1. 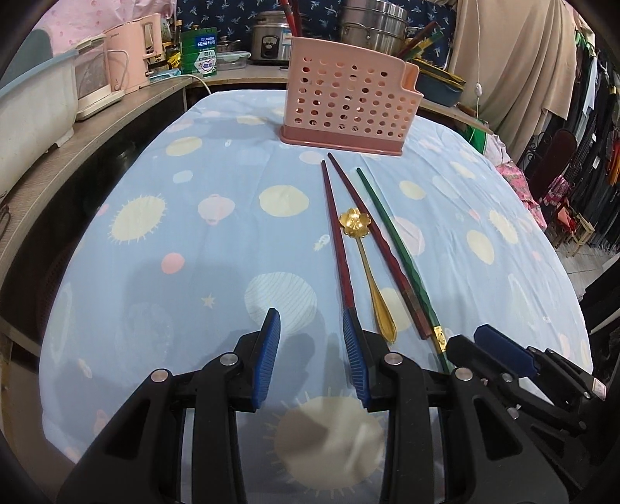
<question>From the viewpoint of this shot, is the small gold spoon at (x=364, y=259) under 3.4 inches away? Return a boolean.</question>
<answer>false</answer>
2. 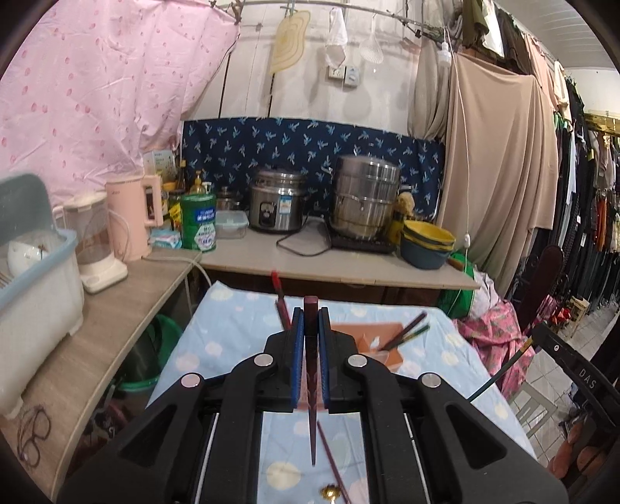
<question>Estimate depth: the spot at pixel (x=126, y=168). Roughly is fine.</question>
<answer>27 inches</answer>
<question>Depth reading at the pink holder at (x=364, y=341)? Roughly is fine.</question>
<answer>14 inches</answer>
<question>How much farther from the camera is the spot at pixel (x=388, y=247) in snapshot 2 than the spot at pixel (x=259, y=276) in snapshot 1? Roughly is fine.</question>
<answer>31 inches</answer>
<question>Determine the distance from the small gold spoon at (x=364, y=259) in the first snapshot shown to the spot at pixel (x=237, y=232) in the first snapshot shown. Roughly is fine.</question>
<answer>4 inches</answer>
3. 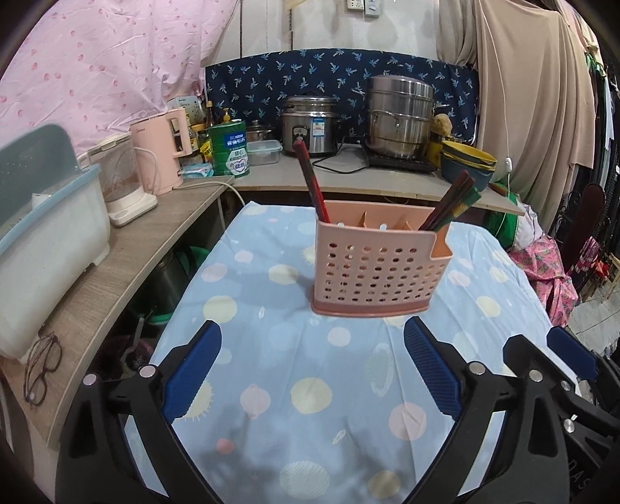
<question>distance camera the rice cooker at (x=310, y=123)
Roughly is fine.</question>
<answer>33 inches</answer>
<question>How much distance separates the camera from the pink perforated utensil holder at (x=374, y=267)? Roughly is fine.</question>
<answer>11 inches</answer>
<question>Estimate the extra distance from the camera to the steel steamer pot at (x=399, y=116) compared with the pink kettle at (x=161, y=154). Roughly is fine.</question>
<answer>6 inches</answer>
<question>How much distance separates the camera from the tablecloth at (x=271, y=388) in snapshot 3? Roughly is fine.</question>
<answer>9 inches</answer>
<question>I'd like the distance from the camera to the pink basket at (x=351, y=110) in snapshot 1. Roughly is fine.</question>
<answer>10 inches</answer>
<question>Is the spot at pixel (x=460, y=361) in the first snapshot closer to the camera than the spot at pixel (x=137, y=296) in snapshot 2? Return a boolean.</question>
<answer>true</answer>
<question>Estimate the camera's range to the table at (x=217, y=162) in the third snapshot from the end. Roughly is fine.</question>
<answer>10 inches</answer>
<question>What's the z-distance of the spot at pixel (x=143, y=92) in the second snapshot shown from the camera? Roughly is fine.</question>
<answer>25 inches</answer>
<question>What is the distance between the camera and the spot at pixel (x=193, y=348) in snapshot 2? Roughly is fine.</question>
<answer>16 inches</answer>
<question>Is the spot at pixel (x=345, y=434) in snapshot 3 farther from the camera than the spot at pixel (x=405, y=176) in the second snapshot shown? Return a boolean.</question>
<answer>false</answer>
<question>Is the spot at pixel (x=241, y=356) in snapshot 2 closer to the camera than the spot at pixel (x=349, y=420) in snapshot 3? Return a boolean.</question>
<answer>false</answer>
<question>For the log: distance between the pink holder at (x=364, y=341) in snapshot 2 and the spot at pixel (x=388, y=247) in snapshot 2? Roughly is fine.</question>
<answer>26 inches</answer>
